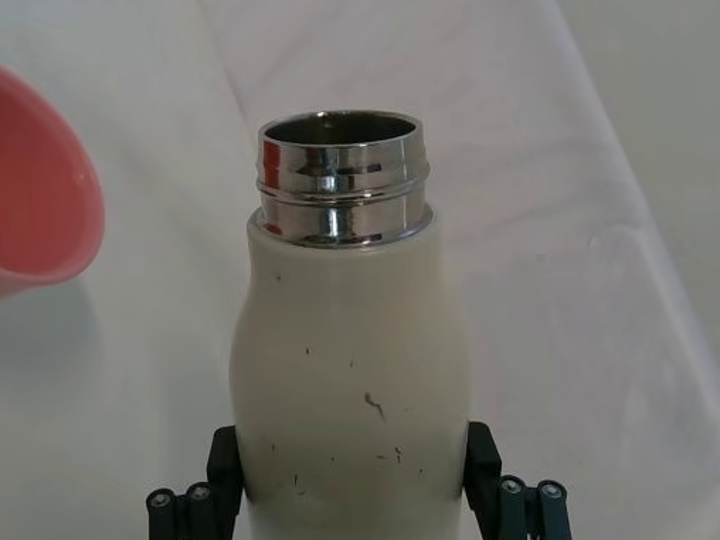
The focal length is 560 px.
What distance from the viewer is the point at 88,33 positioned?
363 millimetres

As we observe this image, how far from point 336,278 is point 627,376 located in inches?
16.71

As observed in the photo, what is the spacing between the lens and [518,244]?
1.604 feet

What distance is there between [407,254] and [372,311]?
0.015 metres

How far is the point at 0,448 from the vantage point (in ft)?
0.651

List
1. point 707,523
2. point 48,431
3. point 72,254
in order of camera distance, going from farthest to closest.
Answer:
point 707,523 > point 48,431 > point 72,254

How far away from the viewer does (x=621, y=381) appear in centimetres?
47.2

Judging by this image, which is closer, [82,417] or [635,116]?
[82,417]

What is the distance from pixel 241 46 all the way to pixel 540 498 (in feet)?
1.719

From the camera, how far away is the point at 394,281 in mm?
125

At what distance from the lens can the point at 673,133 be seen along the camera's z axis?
54.8 centimetres

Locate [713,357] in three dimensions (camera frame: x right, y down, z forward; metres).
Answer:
(0.290, 0.072, 0.471)

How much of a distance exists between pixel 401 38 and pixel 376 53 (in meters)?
0.026

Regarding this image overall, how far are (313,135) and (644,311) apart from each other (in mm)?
409

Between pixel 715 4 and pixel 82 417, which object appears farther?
pixel 715 4

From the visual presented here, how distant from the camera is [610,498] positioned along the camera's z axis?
47.9cm

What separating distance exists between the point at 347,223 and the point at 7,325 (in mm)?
178

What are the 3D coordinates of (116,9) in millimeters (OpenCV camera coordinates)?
(-185, -199, 411)

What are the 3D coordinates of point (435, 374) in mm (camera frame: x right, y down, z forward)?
(18, 25, 137)

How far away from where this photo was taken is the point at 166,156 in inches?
15.53

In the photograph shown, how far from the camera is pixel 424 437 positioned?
0.140m

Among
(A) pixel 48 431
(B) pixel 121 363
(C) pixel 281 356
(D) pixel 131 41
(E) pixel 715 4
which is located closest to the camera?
(C) pixel 281 356

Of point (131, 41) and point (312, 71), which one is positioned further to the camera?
point (312, 71)
